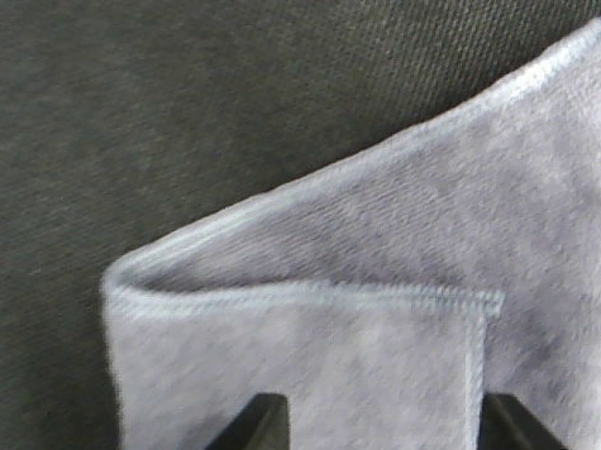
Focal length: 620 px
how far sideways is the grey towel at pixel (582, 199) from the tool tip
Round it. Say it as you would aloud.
Five centimetres to the right
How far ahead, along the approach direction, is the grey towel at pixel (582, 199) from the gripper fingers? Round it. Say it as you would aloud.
Six centimetres
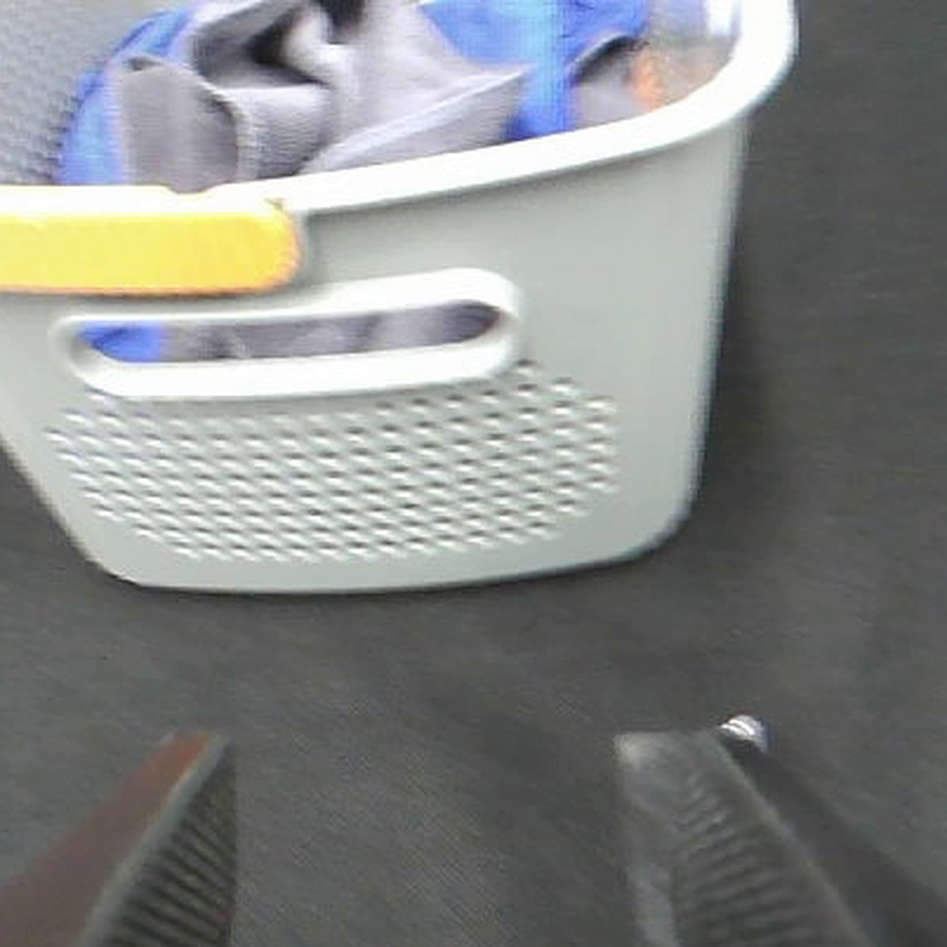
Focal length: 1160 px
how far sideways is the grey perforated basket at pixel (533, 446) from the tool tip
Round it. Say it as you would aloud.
Three centimetres to the right
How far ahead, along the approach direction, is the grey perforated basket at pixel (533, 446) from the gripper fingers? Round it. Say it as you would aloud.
Twenty-three centimetres
